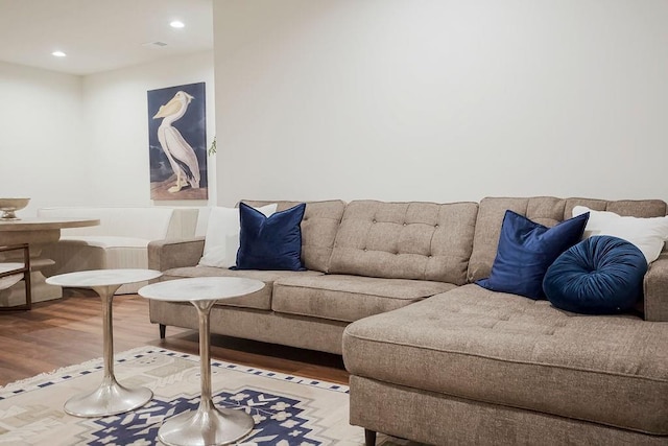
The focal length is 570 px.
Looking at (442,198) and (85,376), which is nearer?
(85,376)

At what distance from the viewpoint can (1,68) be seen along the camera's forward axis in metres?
6.43

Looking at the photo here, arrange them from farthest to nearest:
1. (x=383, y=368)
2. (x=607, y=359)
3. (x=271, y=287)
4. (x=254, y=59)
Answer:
(x=254, y=59) → (x=271, y=287) → (x=383, y=368) → (x=607, y=359)

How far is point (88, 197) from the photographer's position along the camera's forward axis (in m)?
7.24

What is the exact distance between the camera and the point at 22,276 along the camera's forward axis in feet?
14.8

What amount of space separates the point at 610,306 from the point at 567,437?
2.06 feet

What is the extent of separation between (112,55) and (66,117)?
137 centimetres

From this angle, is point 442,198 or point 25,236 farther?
point 25,236

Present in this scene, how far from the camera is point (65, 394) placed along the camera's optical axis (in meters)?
2.61

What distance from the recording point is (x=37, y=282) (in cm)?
486

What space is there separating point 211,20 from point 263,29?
1.00 meters

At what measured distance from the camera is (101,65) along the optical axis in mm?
6609

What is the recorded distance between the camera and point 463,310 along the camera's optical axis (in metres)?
2.22

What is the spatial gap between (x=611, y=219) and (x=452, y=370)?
4.01ft

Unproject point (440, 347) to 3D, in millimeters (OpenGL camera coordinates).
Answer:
(342, -397, -1811)

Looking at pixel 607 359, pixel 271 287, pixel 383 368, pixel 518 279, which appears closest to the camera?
pixel 607 359

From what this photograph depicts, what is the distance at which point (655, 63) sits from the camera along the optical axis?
2.82m

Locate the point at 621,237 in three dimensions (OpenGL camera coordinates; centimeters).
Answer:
(121, -6, -239)

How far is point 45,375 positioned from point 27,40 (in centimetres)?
402

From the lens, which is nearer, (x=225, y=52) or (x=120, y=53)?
(x=225, y=52)

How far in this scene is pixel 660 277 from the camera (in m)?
2.00

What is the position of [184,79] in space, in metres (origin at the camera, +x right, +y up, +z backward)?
(-1.62, 1.55, -6.12)

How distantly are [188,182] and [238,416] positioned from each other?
4176 millimetres
